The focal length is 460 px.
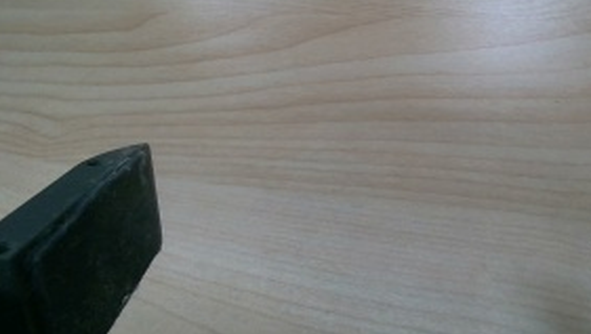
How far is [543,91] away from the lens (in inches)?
5.61

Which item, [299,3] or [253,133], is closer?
[253,133]

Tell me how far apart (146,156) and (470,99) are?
105 mm

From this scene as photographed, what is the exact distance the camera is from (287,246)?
5.26 inches

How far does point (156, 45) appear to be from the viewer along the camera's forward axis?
0.661 ft

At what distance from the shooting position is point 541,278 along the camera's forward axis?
111 millimetres

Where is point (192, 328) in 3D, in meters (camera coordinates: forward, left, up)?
(0.127, 0.027, -0.043)

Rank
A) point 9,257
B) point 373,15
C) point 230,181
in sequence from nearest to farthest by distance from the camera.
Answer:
point 9,257 → point 230,181 → point 373,15

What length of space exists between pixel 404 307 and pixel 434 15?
0.115 m

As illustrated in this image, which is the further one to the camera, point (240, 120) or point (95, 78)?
point (95, 78)

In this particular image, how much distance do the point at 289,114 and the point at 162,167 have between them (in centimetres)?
4.6

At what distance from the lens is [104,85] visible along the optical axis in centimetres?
19.3

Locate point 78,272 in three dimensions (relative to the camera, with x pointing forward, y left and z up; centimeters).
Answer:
(7.1, 3.1, -1.5)

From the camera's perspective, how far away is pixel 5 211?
0.544 ft

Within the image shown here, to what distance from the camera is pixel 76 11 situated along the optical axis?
231 millimetres

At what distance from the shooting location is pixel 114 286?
82 millimetres

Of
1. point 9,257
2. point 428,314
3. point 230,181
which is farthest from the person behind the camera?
point 230,181

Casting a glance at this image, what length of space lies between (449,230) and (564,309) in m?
0.034

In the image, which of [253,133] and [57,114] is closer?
[253,133]

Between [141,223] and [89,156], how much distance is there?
9.3 cm

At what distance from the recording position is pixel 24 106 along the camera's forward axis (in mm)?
196

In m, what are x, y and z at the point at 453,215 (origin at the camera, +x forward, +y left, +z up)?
(0.127, -0.045, -0.014)

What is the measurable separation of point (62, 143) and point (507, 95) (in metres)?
0.161
